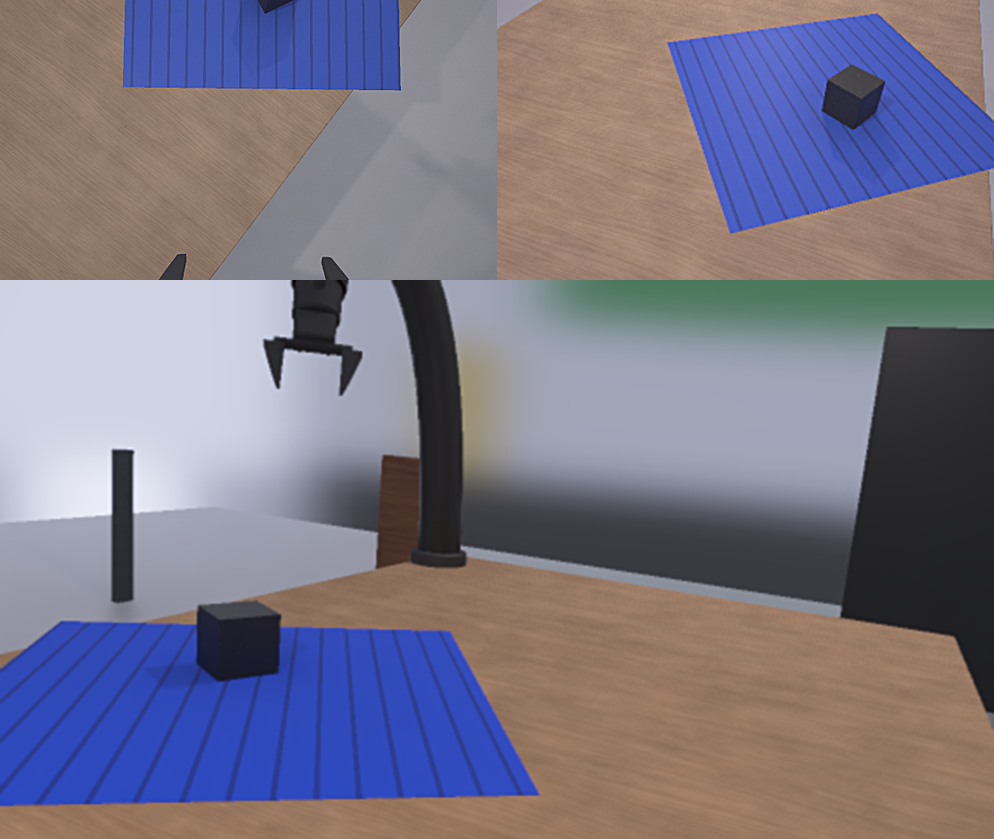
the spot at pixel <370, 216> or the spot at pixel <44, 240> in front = The spot at pixel <44, 240>.
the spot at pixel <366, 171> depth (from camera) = 106 centimeters.
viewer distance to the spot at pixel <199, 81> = 39 centimeters.
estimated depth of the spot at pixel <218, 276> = 102 centimeters.
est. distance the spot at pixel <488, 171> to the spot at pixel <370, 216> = 48 centimeters.
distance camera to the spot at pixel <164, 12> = 39 centimeters.
